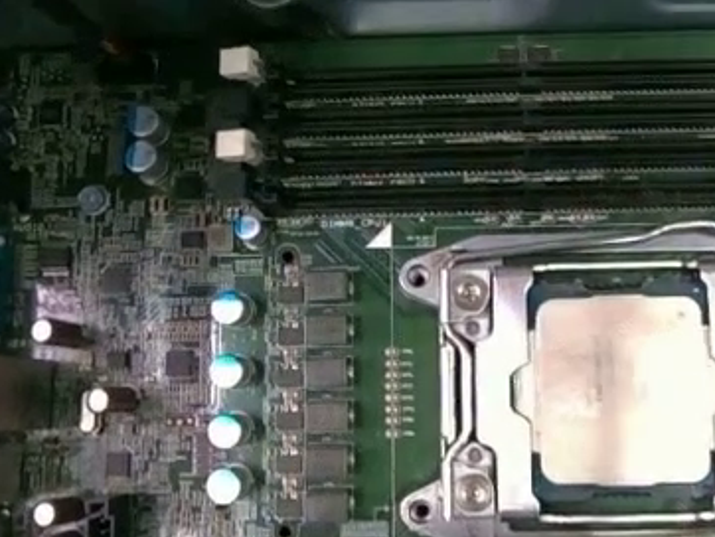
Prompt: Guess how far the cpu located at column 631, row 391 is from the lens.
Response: 0.172 metres

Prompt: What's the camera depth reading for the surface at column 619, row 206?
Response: 0.186 metres

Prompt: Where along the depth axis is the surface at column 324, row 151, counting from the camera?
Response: 0.196 metres

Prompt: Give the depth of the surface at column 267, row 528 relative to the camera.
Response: 0.187 metres

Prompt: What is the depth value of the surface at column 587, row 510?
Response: 0.175 metres

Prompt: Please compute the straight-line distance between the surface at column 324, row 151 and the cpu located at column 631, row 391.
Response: 0.093 metres

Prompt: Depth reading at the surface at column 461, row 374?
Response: 0.182 metres

